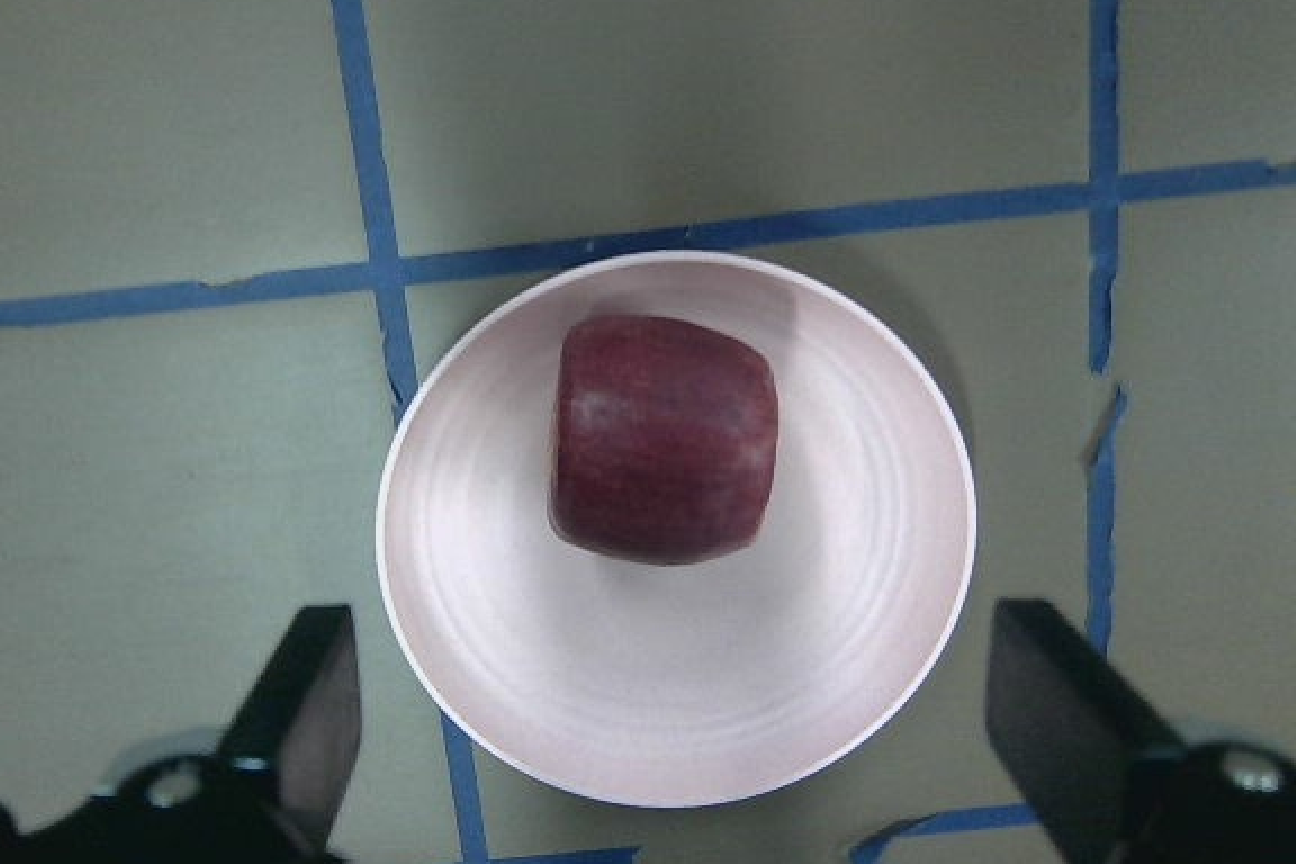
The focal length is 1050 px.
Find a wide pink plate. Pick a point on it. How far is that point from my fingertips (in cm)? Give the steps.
Where the fingertips would meet: at (669, 631), depth ≈ 15.9 cm
Wide pink plate: at (714, 682), depth ≈ 38.3 cm
Ahead = object depth - fingertip depth = 38.3 - 15.9 = 22.4 cm
Right of the fingertips ≈ 3.2 cm
Down from the fingertips ≈ 7.3 cm
Total distance = √(ahead² + right² + down²) = √(22.4² + 3.2² + 7.3²) = 23.8 cm
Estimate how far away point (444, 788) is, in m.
0.401
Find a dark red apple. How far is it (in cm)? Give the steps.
Position in the image: (662, 471)
Opposite edges: (652, 560), (676, 321)
Size in pixels = √((676 - 652)² + (560 - 321)²) = 240 px
True size ≈ 7.0 cm
Distance = focal length × true size / size in pixels = 1050 × 7.0 / 240 = 30.6 cm
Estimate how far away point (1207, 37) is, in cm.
33.6
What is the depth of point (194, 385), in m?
0.361
